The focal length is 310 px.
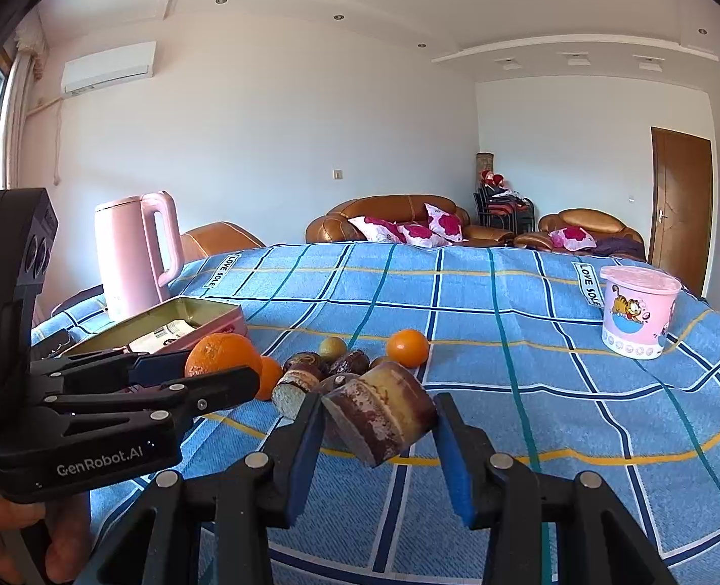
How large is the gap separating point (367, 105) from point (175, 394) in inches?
134.78

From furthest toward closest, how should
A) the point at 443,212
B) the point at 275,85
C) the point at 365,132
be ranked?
1. the point at 443,212
2. the point at 365,132
3. the point at 275,85

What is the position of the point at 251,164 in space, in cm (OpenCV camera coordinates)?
(-91.0, -107.9, 233.1)

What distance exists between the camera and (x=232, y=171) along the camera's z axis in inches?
88.40

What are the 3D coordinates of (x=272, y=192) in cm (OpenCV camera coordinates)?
(-75.0, -86.5, 251.2)

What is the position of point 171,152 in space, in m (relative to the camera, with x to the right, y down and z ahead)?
(-1.455, -1.105, 1.898)

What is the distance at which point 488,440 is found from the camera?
3.08 inches

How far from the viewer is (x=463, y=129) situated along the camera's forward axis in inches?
150.57

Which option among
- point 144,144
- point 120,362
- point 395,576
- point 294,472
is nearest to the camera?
point 294,472

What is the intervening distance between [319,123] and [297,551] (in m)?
3.052

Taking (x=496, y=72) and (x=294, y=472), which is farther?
(x=496, y=72)

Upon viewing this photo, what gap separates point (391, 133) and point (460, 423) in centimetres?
355.7

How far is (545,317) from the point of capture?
0.338 metres

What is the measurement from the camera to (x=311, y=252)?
21.11 inches

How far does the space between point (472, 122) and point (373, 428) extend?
192.73 inches

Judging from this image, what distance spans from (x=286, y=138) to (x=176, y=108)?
102.3 cm

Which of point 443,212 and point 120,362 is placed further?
point 443,212

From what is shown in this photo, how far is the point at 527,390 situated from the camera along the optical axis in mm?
209

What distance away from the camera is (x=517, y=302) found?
36.9 centimetres

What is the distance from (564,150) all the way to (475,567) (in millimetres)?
4488

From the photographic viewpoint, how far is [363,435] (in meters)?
0.093

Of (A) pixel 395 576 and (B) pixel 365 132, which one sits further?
(B) pixel 365 132

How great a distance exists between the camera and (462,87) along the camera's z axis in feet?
11.972
